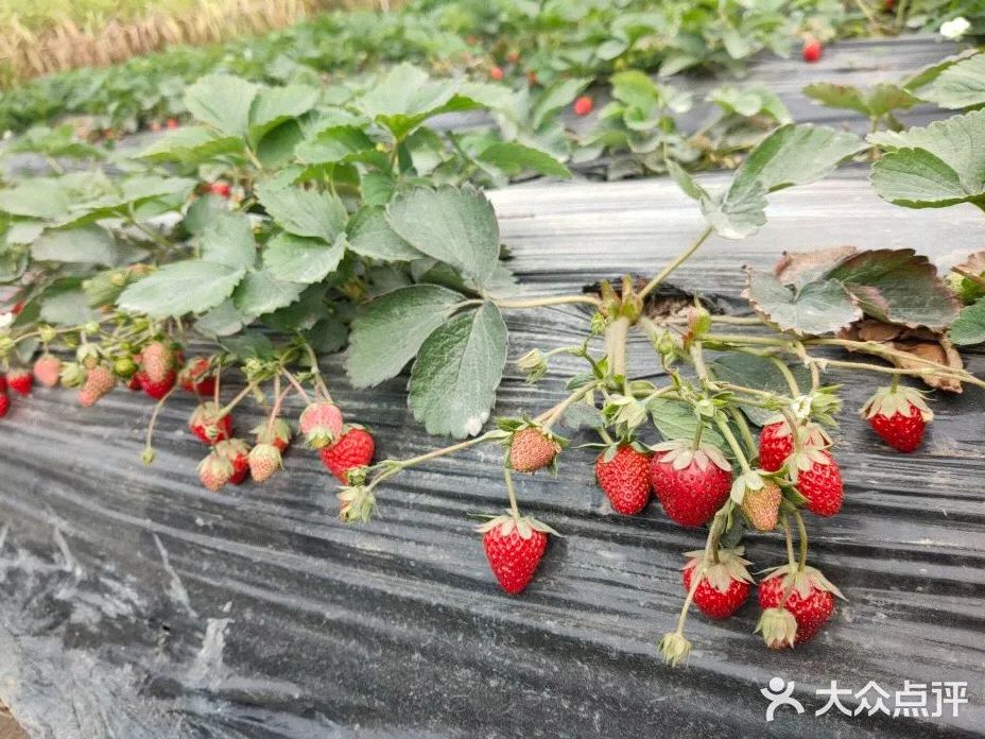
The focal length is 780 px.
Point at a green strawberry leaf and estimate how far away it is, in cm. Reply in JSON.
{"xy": [770, 175], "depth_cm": 35.6}
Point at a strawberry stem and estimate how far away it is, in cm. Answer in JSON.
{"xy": [675, 263], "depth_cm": 38.5}
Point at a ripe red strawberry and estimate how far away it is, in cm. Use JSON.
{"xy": [690, 481], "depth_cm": 28.7}
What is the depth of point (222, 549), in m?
0.46
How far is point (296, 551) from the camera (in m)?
0.43
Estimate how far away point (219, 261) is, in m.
0.43
